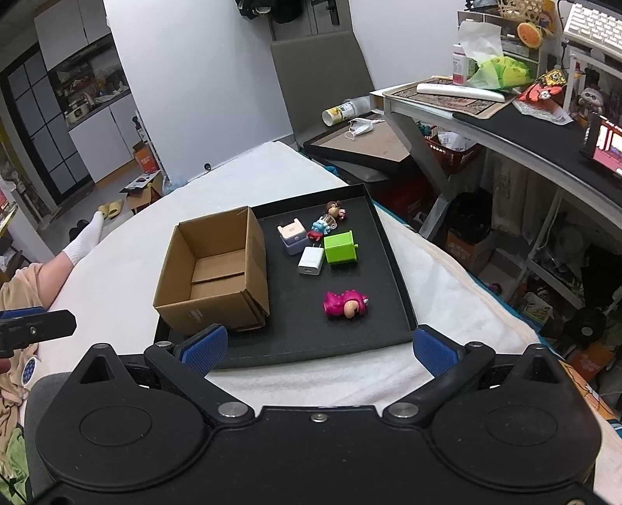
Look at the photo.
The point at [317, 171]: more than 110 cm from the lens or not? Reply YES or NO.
NO
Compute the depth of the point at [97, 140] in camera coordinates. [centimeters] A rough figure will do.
Roughly 205 cm
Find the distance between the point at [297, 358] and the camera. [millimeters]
Roughly 391 mm
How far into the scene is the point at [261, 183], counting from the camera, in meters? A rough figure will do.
Roughly 0.76 m
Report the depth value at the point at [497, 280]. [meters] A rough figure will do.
Roughly 0.94 m
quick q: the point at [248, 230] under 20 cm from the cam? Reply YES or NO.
NO
